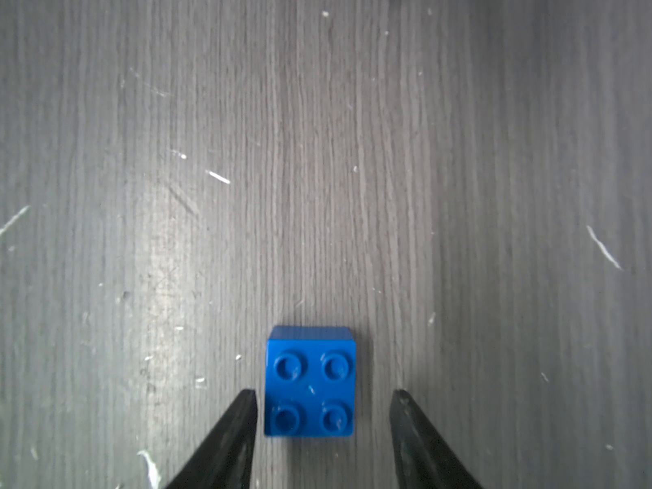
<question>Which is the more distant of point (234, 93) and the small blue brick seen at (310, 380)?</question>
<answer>Point (234, 93)</answer>
